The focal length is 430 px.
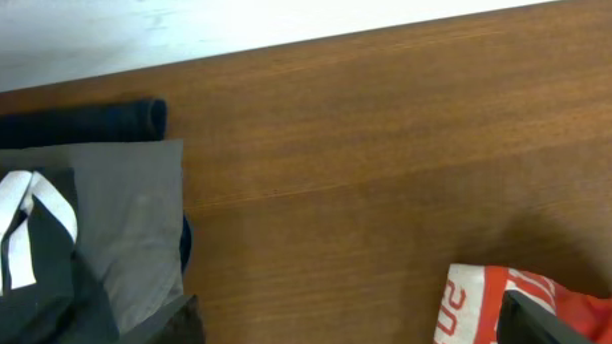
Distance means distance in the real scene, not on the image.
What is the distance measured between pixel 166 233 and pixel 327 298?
0.139m

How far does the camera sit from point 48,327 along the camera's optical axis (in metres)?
0.284

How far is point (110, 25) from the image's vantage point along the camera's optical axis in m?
0.366

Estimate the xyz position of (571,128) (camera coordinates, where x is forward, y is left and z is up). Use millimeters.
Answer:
(374, -247, 41)

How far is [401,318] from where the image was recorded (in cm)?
35.2

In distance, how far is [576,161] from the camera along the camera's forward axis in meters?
0.366

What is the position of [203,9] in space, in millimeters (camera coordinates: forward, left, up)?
(361, 83, 133)

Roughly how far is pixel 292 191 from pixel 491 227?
0.583ft

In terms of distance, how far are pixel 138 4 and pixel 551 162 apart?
37.2 cm

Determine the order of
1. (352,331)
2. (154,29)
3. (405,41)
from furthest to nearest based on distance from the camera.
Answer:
(405,41) → (154,29) → (352,331)

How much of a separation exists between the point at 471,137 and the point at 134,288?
299 mm

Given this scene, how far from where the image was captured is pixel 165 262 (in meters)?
0.315

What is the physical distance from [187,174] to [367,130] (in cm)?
16.7

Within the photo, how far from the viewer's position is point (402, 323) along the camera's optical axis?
35.1cm

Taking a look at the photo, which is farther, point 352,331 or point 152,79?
point 152,79

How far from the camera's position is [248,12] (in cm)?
37.2

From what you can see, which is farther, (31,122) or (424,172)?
(31,122)

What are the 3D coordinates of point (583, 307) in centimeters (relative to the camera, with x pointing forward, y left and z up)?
(29.2, -20.1, -9.9)

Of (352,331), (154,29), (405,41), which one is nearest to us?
(352,331)

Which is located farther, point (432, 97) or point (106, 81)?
point (106, 81)

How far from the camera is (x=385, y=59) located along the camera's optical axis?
410 millimetres

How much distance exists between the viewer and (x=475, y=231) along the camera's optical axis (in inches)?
14.26

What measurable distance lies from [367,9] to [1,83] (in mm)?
344
